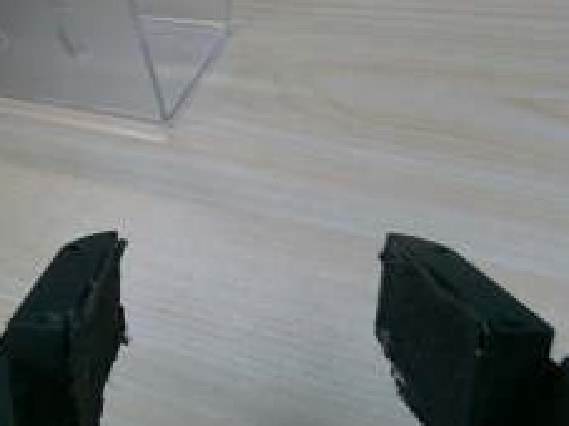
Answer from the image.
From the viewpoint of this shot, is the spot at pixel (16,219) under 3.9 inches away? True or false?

False

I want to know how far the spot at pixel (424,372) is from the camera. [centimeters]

Close to 8.7 centimeters.

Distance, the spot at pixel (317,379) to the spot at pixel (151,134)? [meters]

approx 0.113 meters

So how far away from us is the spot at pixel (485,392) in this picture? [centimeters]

7.3 centimeters from the camera.

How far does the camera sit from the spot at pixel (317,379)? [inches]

Estimated at 5.6 inches.

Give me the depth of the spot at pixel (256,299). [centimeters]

About 15.8 centimeters from the camera.

